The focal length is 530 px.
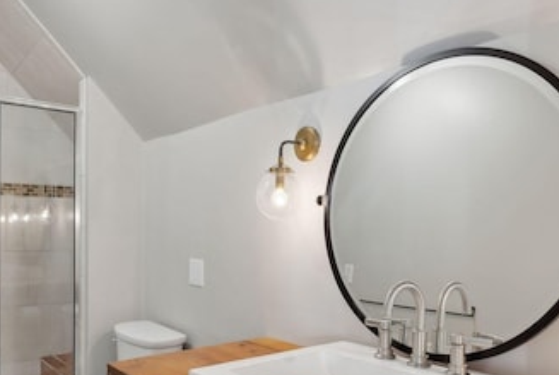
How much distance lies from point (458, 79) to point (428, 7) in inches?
7.5

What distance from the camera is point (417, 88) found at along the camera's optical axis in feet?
4.67

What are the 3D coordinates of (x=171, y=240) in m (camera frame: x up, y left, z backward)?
(-0.24, 0.50, -2.45)

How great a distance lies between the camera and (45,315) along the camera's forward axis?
2.63m

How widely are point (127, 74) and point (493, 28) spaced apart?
159 centimetres

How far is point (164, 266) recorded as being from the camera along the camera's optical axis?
8.17 feet

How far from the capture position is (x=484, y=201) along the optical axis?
1288 millimetres

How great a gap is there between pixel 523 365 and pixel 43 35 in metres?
2.41

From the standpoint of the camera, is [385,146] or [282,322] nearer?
[385,146]

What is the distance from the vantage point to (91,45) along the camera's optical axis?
234 cm

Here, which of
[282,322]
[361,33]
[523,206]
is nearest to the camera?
[523,206]

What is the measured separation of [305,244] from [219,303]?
57 cm

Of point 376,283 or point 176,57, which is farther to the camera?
point 176,57

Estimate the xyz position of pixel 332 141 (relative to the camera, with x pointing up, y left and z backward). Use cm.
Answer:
(14, -16, -167)

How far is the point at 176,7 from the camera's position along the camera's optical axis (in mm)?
1807

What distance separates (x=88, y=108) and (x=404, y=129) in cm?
169

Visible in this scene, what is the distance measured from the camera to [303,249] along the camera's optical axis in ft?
5.78

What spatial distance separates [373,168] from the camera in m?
1.54

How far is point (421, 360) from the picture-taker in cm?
125

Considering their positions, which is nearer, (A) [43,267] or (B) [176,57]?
(B) [176,57]

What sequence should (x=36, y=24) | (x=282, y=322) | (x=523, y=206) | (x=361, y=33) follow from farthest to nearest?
(x=36, y=24) → (x=282, y=322) → (x=361, y=33) → (x=523, y=206)

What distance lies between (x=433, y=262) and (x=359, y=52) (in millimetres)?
614

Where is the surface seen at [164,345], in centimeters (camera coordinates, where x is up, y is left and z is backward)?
(-65, 48, -220)
